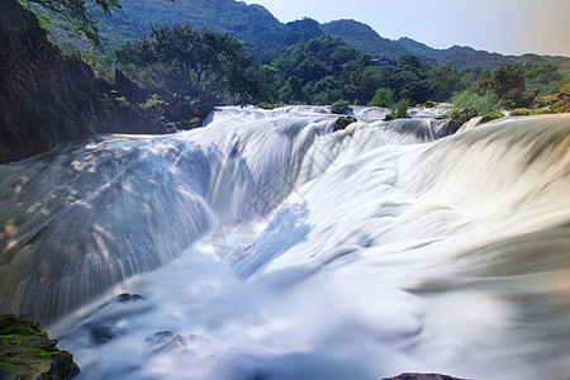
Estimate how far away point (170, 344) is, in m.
2.574
